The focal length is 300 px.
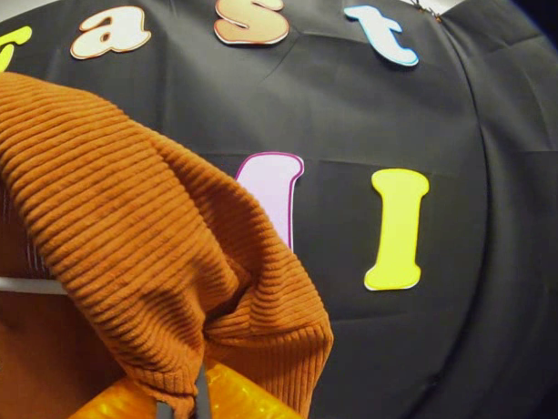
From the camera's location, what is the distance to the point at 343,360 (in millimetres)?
583

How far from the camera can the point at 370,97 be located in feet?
2.11

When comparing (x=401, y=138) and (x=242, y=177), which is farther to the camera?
(x=401, y=138)

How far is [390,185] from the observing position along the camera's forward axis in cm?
61.7

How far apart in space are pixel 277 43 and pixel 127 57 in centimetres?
37.4

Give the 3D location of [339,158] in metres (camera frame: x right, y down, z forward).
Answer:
(0.135, -0.121, 0.607)

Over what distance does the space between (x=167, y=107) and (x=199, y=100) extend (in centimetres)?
7.4

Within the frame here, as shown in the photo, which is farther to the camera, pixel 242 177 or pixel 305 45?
pixel 305 45

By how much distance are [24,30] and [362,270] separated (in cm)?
124.5

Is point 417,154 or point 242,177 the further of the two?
point 417,154

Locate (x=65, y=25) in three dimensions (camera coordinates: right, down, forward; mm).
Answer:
(-555, -658, 526)

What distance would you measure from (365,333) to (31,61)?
119.0 cm

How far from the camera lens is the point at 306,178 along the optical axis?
590 mm

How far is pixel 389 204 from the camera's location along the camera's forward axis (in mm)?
614

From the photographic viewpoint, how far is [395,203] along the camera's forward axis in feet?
2.02

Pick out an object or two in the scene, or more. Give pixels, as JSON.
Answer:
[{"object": "sweater", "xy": [123, 226]}]

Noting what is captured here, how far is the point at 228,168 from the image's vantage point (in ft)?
1.86

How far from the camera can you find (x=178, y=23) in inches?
23.28
